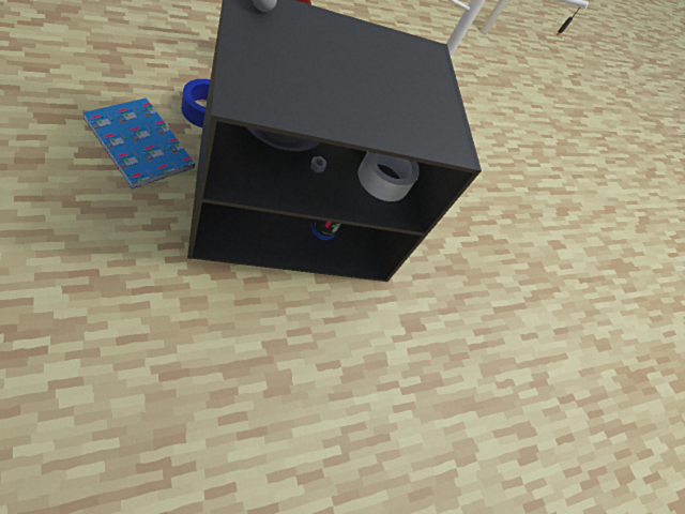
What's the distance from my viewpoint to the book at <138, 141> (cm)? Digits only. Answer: 105
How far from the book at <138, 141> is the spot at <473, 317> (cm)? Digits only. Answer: 81
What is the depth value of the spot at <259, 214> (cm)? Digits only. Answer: 106
